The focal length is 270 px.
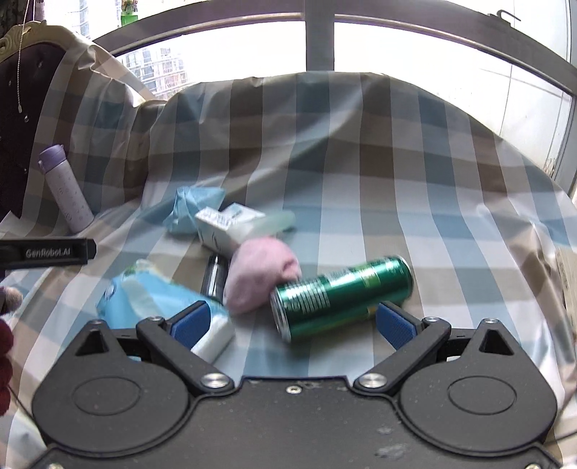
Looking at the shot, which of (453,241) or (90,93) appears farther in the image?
(90,93)

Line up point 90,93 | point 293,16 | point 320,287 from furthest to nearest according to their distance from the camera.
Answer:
1. point 293,16
2. point 90,93
3. point 320,287

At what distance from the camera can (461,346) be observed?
8.3 centimetres

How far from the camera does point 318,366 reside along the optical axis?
0.231m

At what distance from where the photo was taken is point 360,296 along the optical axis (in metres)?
0.242

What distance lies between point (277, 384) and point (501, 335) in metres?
0.081

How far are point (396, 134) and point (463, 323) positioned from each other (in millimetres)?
344

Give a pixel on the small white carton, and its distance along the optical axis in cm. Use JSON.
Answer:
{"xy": [224, 224], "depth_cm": 32.5}

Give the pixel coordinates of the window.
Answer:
(317, 43)

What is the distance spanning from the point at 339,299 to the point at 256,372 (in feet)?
0.340

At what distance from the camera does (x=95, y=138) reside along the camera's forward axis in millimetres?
438

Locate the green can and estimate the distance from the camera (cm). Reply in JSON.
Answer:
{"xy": [343, 297], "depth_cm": 23.8}

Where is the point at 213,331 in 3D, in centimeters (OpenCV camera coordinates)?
(-7.4, 8.4, 22.9)

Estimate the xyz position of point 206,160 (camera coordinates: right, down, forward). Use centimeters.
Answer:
(-16.8, -14.9, 48.0)

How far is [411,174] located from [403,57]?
43.0cm

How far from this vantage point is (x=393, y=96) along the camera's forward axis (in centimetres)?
44.0

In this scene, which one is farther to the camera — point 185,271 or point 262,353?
point 185,271

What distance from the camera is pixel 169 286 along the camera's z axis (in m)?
0.251

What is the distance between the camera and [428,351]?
0.241ft

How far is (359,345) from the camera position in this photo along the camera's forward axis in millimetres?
246
